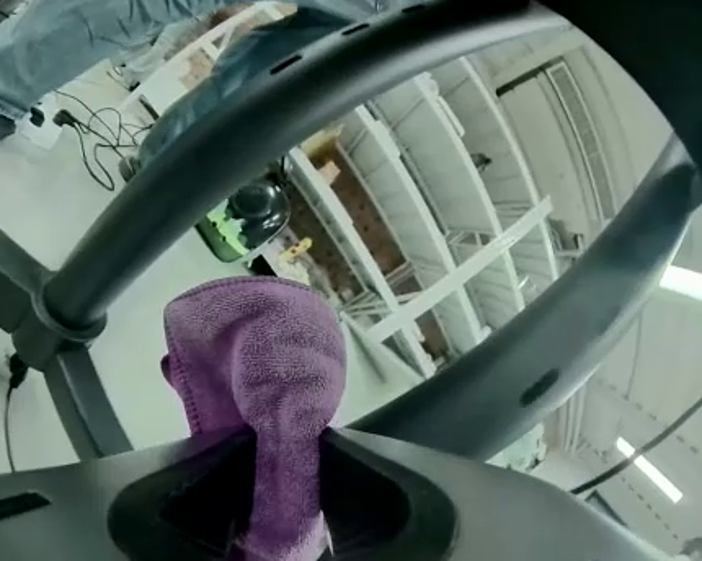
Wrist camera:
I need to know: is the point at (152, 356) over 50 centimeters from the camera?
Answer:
no
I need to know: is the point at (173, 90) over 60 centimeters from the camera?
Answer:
yes
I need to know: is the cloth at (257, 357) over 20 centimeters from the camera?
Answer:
no
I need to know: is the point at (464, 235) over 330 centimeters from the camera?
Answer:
no
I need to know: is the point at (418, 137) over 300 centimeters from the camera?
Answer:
no
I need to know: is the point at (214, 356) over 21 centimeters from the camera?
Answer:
no
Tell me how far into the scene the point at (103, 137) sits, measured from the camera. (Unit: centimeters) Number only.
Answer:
52.6
